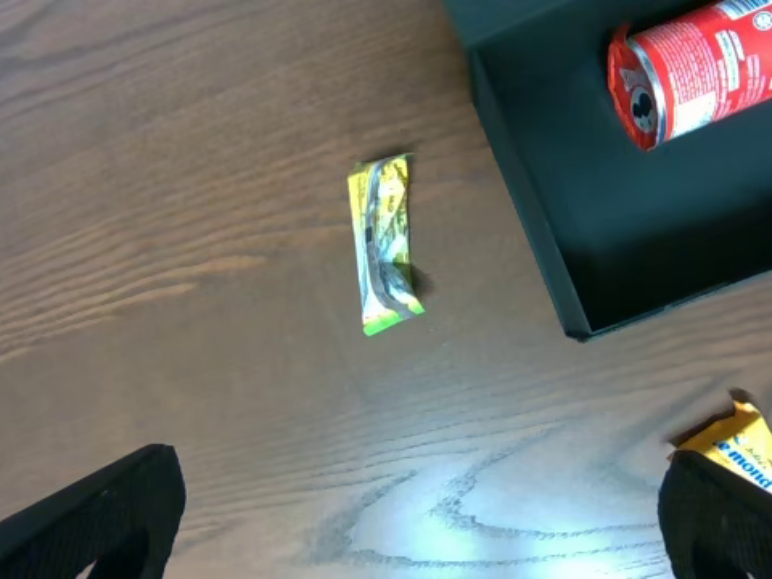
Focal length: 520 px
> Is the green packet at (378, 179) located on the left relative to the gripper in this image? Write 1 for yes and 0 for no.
1
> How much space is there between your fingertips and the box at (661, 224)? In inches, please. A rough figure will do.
Approximately 12 in
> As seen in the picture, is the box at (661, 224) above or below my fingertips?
Above
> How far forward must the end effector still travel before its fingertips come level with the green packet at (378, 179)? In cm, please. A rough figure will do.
Approximately 28 cm
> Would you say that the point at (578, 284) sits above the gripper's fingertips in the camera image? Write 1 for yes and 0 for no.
1
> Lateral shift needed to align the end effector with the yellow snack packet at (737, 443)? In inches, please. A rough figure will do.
8 in right
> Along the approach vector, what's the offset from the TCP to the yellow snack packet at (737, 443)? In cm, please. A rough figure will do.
Approximately 17 cm
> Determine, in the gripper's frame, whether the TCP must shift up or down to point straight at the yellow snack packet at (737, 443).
Down
